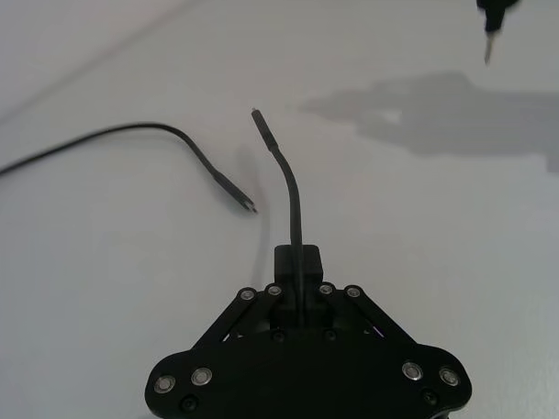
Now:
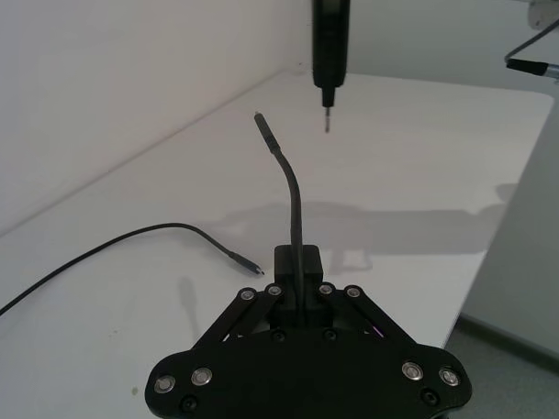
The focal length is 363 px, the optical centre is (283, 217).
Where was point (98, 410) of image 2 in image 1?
out of view
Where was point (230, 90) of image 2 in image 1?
out of view
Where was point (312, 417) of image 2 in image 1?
on the gripper
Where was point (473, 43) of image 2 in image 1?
out of view
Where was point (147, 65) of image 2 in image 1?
out of view
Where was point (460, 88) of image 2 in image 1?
out of view
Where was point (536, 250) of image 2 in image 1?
out of view
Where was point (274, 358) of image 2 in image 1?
on the gripper
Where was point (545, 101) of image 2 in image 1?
out of view
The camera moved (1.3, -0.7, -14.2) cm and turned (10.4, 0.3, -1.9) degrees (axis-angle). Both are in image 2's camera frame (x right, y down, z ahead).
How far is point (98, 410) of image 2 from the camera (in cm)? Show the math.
Same point in image 1: out of view, so can't triangulate
Depth by eye: about 25.5 cm
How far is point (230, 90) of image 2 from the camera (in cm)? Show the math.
Same point in image 1: out of view, so can't triangulate
Depth by eye: about 71.5 cm
